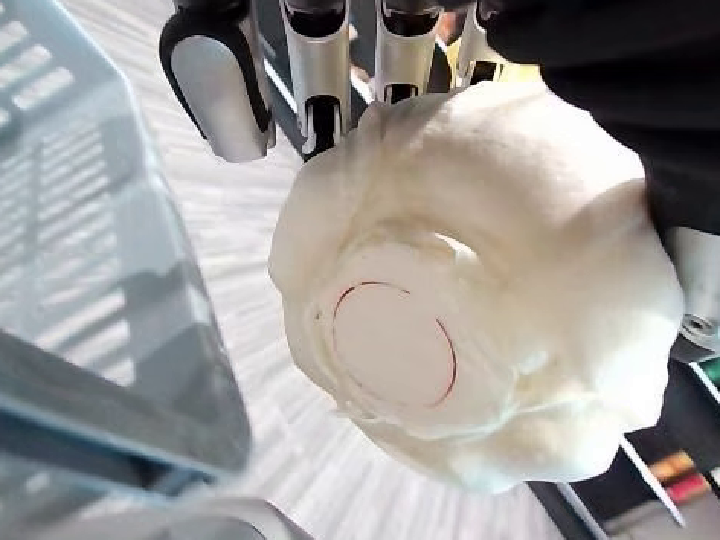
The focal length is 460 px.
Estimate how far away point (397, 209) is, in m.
0.10
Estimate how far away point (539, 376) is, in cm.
9.1
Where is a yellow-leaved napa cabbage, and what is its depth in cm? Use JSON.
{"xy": [482, 305], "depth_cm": 8.8}
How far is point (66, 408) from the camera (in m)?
0.12
